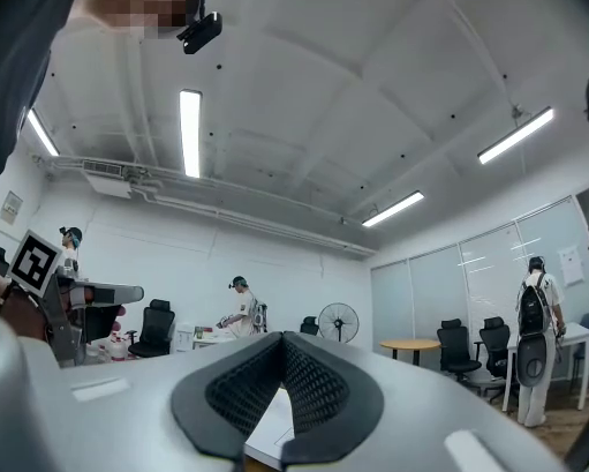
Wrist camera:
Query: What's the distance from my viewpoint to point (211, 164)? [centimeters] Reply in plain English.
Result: Point (211, 164) appears at a camera distance of 315.5 centimeters.
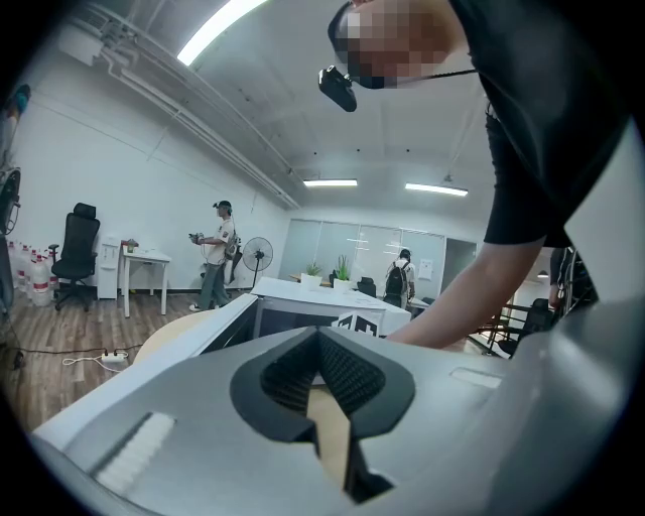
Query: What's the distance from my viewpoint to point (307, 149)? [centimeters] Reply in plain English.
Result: Point (307, 149) appears at a camera distance of 342.7 centimeters.
